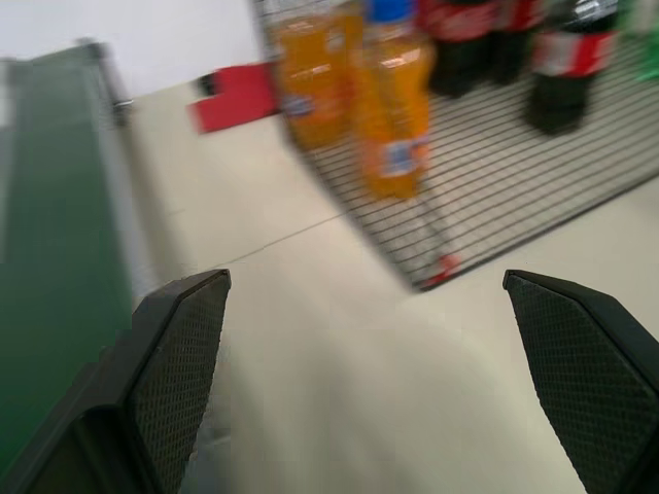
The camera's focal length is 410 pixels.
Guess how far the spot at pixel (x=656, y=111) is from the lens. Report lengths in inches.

16 inches

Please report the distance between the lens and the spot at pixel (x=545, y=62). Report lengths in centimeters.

35 centimeters

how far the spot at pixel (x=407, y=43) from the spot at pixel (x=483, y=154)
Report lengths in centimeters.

15 centimeters

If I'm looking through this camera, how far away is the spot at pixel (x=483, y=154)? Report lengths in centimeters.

39 centimeters

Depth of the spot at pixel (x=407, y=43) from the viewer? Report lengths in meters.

0.28 meters

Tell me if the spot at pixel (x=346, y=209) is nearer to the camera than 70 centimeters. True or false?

true

